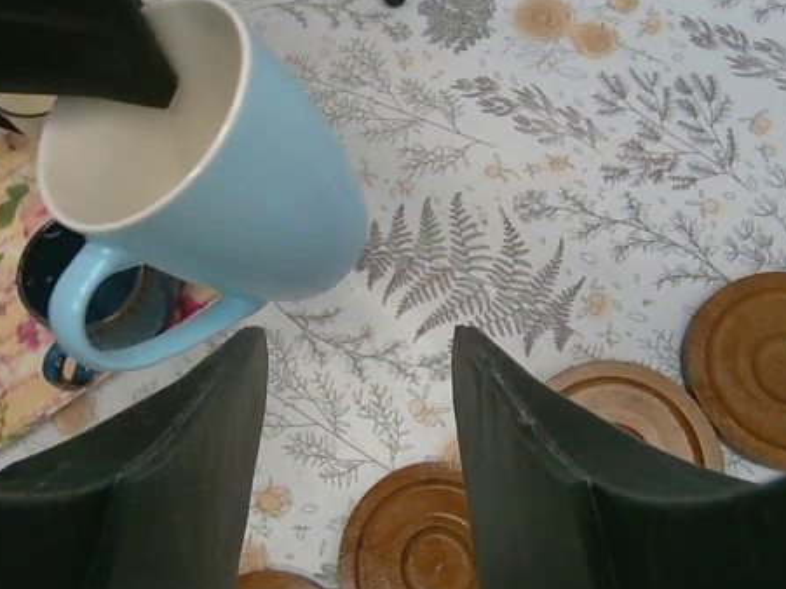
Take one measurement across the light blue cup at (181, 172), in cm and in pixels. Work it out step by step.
Physical span ≈ 8.7 cm
Edges: (63, 223), (319, 113)
Span in pixels = √((319 - 63)² + (223 - 113)²) = 279 px
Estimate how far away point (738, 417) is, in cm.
36.5
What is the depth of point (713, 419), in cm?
36.5
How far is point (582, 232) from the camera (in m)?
0.425
